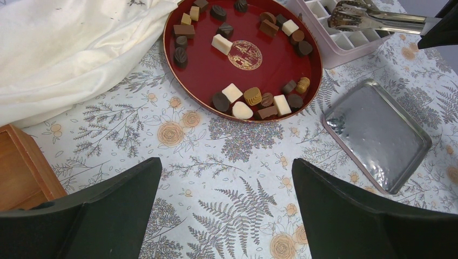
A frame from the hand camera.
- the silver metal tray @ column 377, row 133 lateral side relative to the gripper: right
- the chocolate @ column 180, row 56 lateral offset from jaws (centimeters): 8 left
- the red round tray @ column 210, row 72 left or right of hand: left
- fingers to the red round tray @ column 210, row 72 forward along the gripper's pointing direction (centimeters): 26
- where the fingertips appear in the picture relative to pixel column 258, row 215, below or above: above
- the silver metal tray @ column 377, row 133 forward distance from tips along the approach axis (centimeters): 21
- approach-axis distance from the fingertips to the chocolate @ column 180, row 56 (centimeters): 27
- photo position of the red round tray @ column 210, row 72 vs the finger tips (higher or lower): higher
